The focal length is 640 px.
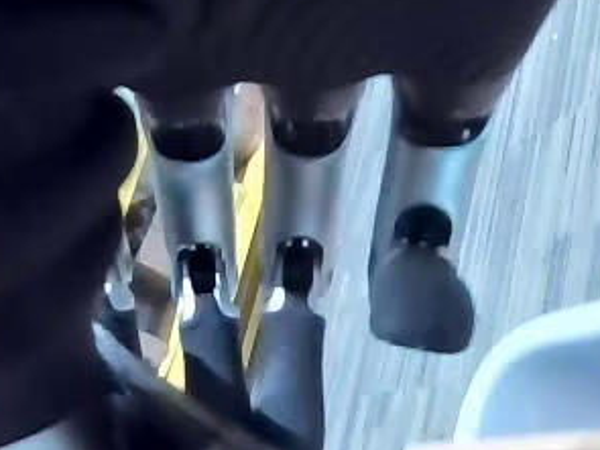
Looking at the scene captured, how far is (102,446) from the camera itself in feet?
0.300

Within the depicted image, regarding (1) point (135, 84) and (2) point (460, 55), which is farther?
(2) point (460, 55)

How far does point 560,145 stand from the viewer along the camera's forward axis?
1.213 meters

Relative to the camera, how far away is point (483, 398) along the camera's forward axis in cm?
37.9

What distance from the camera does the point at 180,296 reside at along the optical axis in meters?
0.161

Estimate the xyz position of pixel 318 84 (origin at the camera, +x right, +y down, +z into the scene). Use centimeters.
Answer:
(0.2, -1.9, 9.9)

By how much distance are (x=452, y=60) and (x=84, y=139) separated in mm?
53

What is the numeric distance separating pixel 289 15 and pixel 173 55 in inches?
0.57

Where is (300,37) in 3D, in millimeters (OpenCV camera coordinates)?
(-1, -22, 87)

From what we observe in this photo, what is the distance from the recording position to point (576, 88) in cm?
124.6

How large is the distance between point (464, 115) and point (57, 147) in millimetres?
70

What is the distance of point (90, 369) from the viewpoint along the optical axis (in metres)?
0.084

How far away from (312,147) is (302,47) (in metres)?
0.044

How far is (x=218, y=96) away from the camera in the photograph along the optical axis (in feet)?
0.383

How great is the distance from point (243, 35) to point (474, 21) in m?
0.029

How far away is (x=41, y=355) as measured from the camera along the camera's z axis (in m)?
0.072

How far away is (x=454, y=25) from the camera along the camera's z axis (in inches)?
3.55

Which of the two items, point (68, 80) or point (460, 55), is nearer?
point (68, 80)

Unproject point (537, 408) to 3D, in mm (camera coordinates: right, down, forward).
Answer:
(132, 104, 372)
